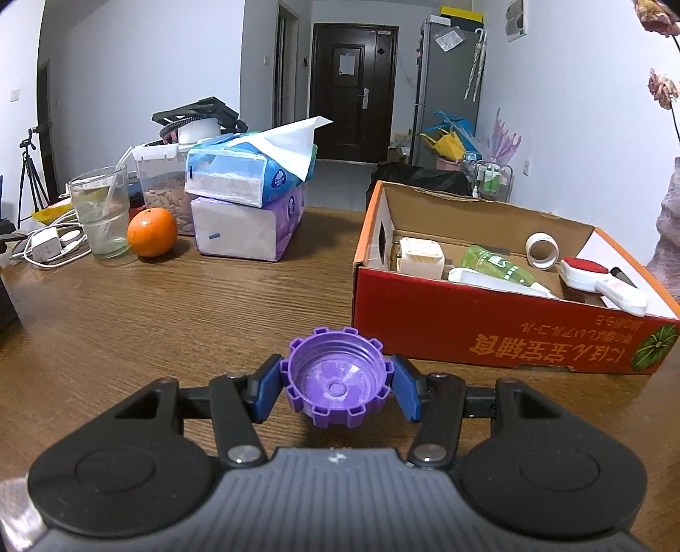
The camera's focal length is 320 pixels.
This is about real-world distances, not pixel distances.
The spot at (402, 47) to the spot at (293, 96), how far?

1.69 m.

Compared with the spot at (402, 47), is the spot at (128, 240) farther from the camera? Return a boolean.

False

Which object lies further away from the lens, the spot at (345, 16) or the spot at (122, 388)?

The spot at (345, 16).

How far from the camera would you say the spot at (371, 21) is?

3.18 m.

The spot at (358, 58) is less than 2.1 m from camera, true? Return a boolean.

False

